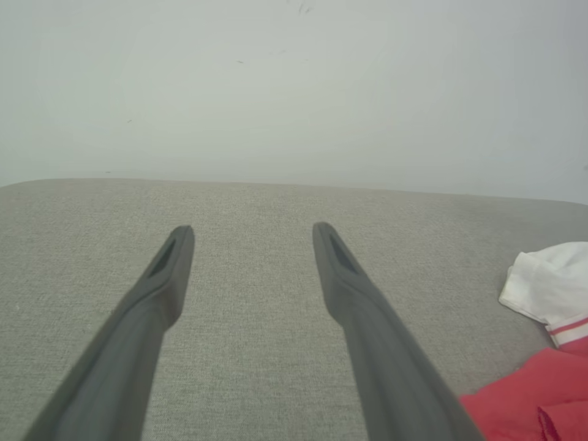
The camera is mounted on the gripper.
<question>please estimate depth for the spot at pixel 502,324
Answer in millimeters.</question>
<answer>280 millimeters</answer>
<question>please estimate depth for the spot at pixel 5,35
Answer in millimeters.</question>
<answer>430 millimeters</answer>
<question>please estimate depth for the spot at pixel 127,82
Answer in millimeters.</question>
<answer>502 millimeters</answer>
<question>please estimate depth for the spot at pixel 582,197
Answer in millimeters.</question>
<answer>784 millimeters</answer>
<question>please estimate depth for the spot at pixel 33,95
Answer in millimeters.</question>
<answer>490 millimeters</answer>
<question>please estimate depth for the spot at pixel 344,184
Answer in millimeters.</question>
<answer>667 millimeters</answer>
